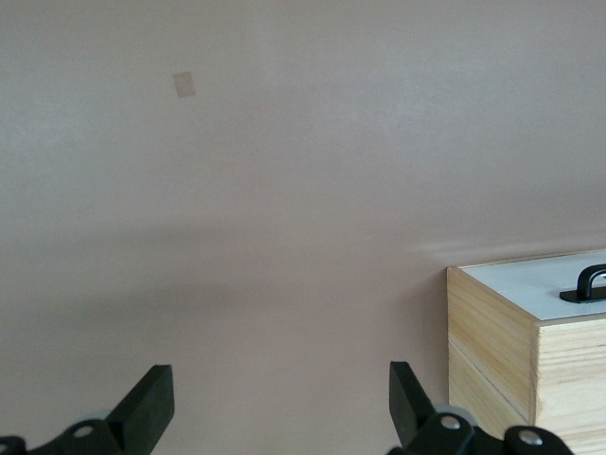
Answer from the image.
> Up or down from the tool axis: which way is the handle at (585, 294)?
down
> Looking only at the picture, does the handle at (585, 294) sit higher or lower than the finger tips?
Higher
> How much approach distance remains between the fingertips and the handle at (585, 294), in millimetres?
232
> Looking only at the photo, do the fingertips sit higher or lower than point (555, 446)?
Higher
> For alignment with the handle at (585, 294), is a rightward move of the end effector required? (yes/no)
Yes
